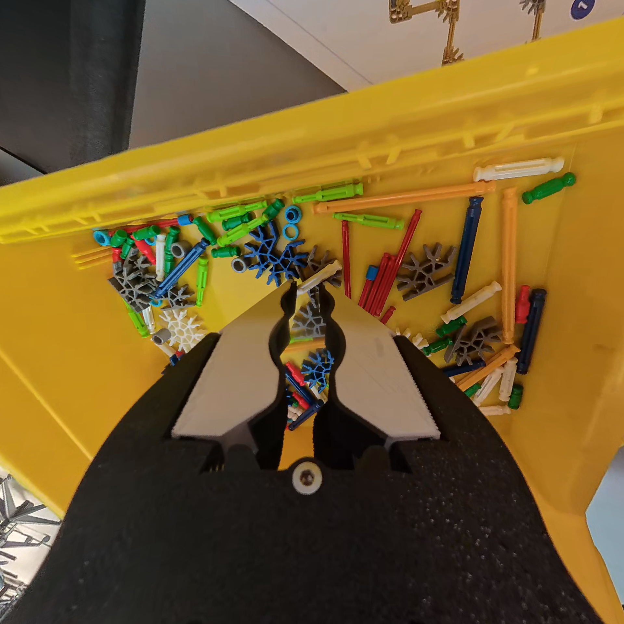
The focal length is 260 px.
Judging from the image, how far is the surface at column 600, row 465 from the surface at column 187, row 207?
8.6 inches
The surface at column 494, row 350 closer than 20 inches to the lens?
yes
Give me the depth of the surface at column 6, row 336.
5.1 inches
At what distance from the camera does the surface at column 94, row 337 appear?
6.6 inches
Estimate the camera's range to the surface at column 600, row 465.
5.1 inches
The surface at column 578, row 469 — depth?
5.2 inches
